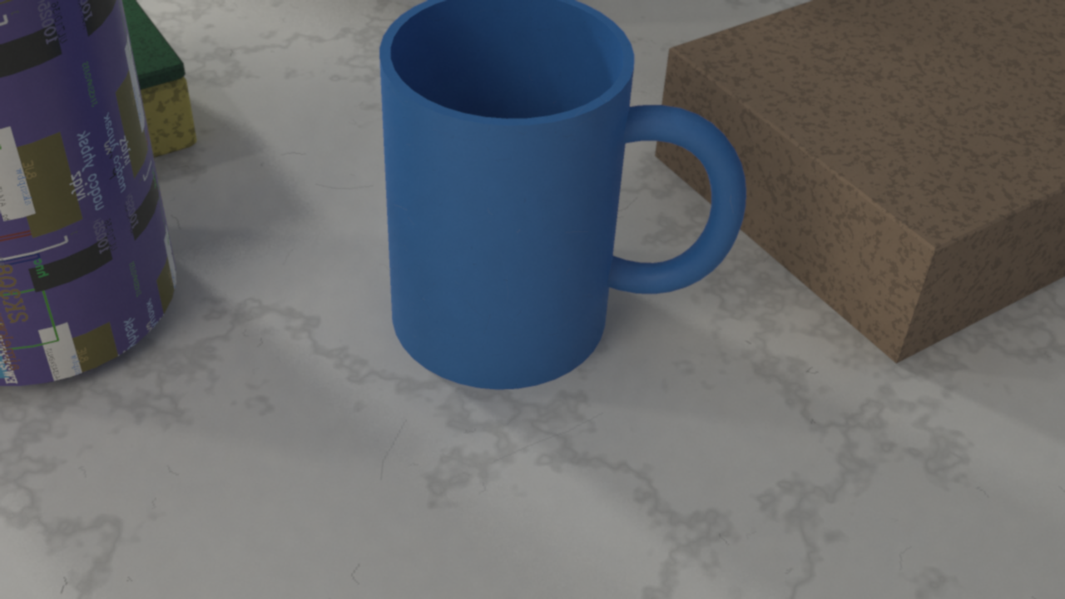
[request] What depth would a depth sensor at the camera report for the surface at x=463, y=281, in cm? Format: JSON
[reply] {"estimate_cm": 35.8}
[request] The surface at x=385, y=259 and the mug at x=522, y=186: which of them is farther from the lens? Format: JSON
[reply] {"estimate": "surface at x=385, y=259"}
[request] Guess how far the surface at x=1053, y=175 is from the lens. (Unit: cm) Format: JSON
[reply] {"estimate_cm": 39.7}
[request] distance camera the surface at x=188, y=365
(Unit: cm) Format: JSON
[reply] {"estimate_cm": 38.8}
[request] the surface at x=500, y=387 further than 16 cm from cam
Format: JSON
[reply] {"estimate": true}
[request] If you stretched a string from the mug at x=522, y=186 straight to the surface at x=444, y=250, how long would it be, in cm? Format: JSON
[reply] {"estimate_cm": 3.4}
